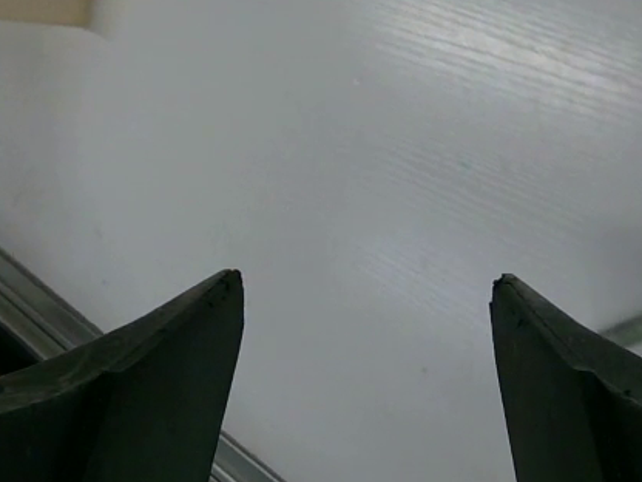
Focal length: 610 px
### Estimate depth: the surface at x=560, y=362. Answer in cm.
8.7 cm

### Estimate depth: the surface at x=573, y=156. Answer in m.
0.266 m

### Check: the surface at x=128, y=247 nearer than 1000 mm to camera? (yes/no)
yes

